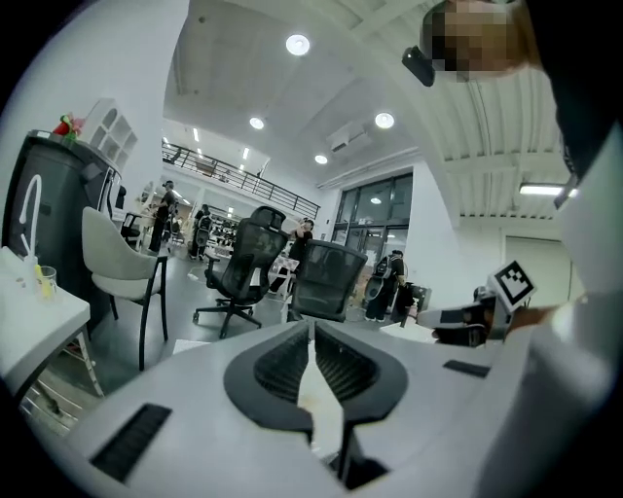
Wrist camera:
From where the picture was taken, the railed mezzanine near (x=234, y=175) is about 5283mm away.
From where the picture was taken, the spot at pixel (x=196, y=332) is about 939mm away.
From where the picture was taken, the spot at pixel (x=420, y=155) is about 3531mm away.
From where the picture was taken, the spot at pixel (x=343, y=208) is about 6627mm away.
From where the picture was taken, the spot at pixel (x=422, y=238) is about 3183mm away.
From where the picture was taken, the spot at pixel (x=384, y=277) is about 2659mm away.
